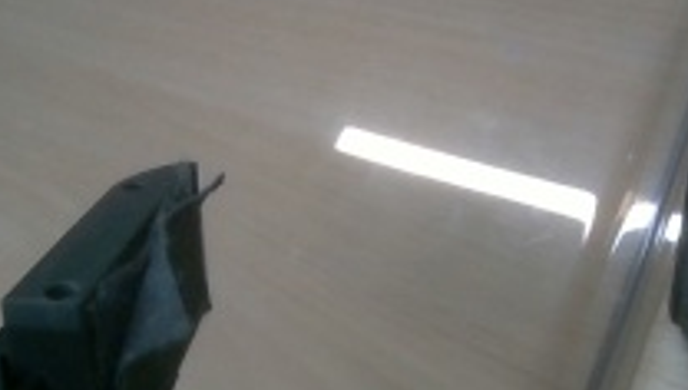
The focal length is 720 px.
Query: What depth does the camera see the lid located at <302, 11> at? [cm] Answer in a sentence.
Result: I'd estimate 16.9 cm.
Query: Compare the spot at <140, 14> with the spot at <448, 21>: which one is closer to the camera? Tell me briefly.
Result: the spot at <448, 21>
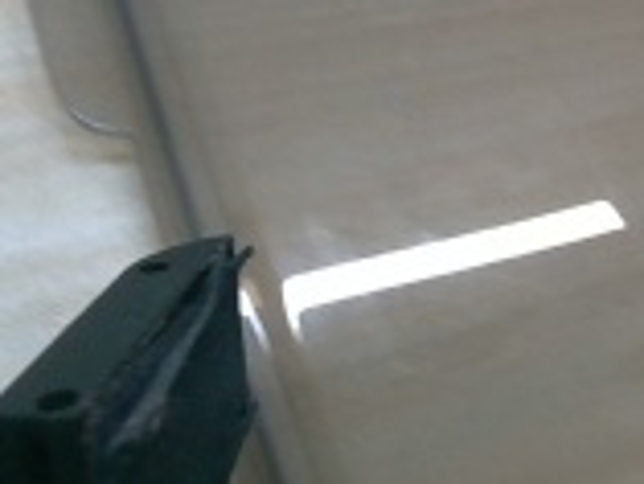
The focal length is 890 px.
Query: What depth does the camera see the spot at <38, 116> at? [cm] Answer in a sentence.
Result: I'd estimate 14.7 cm.
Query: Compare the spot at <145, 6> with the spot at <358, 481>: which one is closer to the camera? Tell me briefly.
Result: the spot at <358, 481>
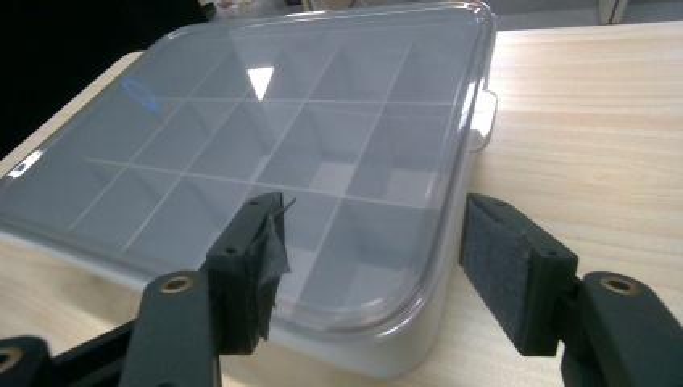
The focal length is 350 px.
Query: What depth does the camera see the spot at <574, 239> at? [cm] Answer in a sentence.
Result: I'd estimate 20.4 cm.
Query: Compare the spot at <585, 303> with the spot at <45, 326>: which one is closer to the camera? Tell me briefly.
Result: the spot at <585, 303>
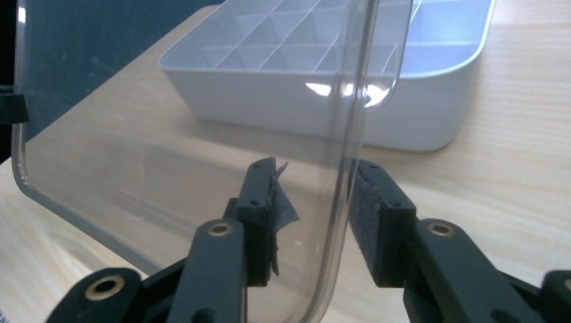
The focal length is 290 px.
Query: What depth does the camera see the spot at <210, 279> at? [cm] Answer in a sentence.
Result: I'd estimate 5.5 cm.
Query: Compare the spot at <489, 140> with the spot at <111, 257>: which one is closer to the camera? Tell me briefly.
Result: the spot at <489, 140>
